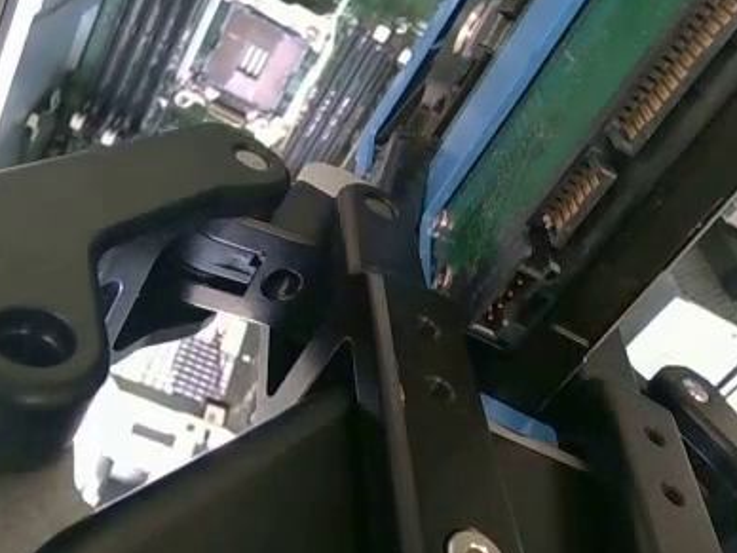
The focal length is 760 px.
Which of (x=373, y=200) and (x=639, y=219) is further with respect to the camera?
(x=373, y=200)

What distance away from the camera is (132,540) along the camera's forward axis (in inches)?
2.52

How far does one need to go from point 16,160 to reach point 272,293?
410 millimetres

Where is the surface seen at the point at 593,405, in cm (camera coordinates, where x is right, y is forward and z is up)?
(3.1, 10.4, -1.8)

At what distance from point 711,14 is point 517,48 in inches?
1.64

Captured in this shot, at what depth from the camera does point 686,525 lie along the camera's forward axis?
3.31 inches

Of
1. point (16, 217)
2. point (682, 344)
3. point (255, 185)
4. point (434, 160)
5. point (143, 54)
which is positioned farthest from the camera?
point (143, 54)

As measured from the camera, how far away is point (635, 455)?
9.2 centimetres

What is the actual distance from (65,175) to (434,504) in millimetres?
56

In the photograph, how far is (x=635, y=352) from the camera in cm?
40.5

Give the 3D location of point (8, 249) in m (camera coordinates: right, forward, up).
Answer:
(-0.035, 0.076, 0.003)

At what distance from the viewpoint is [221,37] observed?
0.466 metres

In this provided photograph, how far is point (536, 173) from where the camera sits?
0.343 feet

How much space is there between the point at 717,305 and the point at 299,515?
0.381 m

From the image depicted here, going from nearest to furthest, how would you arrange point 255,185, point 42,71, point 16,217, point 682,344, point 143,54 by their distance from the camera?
point 16,217 < point 255,185 < point 682,344 < point 42,71 < point 143,54

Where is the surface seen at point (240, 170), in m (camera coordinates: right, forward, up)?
(-0.018, 0.106, 0.015)

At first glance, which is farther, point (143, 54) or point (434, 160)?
point (143, 54)

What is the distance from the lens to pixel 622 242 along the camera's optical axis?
0.097 m

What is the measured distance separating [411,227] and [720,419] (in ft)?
0.185

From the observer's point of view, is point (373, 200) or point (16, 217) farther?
point (373, 200)

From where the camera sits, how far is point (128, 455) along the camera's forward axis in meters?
0.717

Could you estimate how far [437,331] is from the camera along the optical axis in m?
0.093

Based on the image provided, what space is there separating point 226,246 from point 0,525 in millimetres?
49
